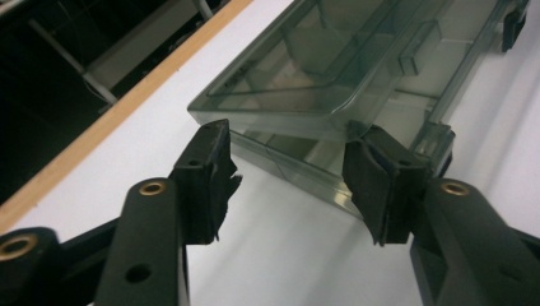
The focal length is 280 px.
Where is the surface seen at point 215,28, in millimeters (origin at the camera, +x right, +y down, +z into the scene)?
(-81, -187, 416)

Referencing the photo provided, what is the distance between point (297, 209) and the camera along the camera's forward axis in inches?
6.50

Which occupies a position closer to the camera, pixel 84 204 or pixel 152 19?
pixel 84 204

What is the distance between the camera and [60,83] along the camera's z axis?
55.39 inches

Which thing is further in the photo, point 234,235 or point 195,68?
point 195,68

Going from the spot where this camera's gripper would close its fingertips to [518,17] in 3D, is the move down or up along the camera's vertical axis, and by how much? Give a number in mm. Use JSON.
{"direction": "up", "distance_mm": 80}

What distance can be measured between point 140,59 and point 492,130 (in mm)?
1687

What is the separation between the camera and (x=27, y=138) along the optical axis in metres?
1.230

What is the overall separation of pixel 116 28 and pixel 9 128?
78.2 cm

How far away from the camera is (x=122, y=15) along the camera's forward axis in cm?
161.3

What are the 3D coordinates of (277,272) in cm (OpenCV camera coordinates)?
(0.4, 6.4, 14.7)

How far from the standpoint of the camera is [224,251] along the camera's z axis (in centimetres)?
16.6

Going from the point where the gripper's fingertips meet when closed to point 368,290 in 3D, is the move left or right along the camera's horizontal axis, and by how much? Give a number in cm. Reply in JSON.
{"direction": "right", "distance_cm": 3.6}

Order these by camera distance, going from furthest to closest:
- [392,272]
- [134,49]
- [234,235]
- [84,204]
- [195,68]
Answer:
[134,49]
[195,68]
[84,204]
[234,235]
[392,272]

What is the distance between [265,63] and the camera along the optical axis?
199mm

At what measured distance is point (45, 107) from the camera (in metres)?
1.215

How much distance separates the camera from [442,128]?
0.360ft

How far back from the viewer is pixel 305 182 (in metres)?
0.157

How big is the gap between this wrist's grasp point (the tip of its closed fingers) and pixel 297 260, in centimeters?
6.6

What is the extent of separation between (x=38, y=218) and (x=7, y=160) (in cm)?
153.5

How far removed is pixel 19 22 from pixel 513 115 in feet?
3.401

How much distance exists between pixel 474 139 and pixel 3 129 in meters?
1.628

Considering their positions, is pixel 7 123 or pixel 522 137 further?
pixel 7 123

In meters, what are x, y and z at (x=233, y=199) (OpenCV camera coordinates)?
(-0.024, 0.031, 0.187)

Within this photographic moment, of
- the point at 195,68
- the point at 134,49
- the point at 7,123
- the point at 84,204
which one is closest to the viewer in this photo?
the point at 84,204

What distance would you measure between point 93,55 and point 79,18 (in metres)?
0.185

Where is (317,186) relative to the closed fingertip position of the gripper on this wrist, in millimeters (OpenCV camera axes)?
(16, 16, 36)
